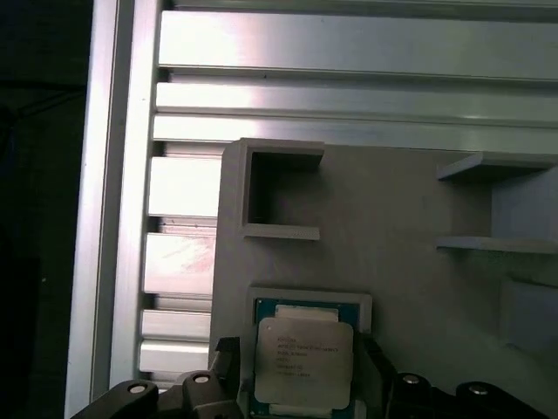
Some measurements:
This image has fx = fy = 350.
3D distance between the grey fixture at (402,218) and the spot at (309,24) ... 11cm
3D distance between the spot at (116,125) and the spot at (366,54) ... 14cm
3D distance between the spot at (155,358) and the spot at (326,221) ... 11cm
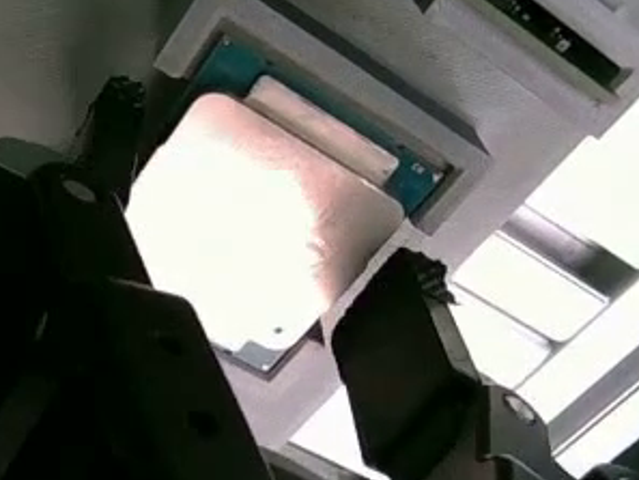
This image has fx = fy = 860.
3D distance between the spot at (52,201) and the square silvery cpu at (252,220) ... 5cm
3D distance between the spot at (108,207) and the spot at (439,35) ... 7cm
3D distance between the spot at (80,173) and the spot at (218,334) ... 6cm
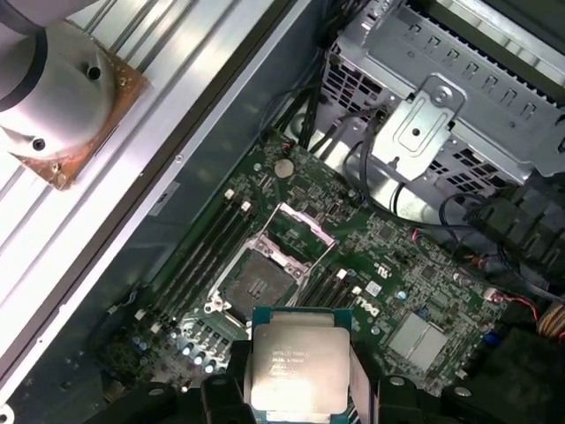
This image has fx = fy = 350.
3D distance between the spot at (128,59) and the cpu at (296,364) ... 39cm
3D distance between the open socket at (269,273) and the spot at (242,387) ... 23cm
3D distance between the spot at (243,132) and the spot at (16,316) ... 32cm
